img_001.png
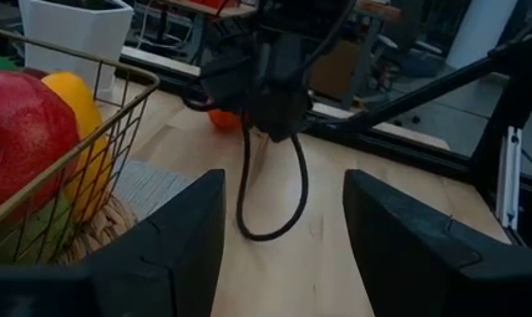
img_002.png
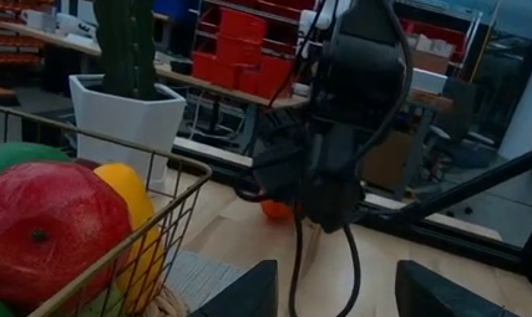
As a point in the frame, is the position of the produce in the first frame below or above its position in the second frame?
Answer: above
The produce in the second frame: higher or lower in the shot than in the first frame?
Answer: lower
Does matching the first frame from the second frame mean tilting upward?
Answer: no
